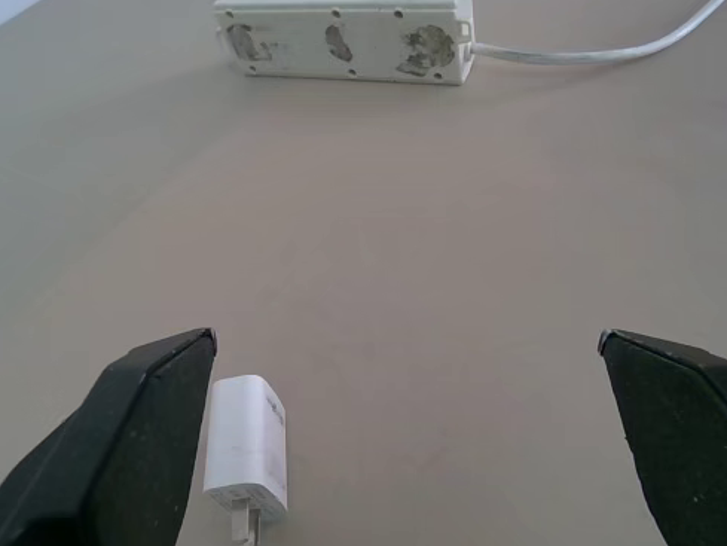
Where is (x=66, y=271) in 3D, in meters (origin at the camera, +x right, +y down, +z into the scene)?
(-0.171, -0.001, 0.333)

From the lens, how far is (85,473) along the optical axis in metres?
0.06

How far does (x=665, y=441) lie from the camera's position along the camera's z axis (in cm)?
8.3

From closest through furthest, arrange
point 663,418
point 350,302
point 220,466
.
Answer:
1. point 663,418
2. point 220,466
3. point 350,302

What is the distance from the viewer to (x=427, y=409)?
0.23 meters

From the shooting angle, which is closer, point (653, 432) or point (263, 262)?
point (653, 432)

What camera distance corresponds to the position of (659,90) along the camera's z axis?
0.32 m

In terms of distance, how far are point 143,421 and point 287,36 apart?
1.170ft

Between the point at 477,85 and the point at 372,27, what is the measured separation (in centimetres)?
7.2

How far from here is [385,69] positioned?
14.77 inches

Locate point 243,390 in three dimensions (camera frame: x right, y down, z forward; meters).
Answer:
(-0.042, 0.041, 0.204)

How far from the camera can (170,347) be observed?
0.284 ft

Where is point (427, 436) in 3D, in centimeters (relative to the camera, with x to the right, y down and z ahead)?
(2.4, 6.3, 22.2)

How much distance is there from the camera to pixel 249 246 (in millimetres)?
313

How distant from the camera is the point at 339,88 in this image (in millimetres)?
392

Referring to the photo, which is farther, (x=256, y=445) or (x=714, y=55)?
(x=714, y=55)

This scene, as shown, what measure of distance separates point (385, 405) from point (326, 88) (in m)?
0.24

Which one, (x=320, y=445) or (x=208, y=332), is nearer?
(x=208, y=332)

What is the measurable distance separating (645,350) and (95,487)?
0.08 m

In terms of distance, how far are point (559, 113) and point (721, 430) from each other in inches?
11.33

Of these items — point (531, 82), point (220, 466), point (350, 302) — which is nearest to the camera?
point (220, 466)

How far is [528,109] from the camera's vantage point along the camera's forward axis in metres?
0.34
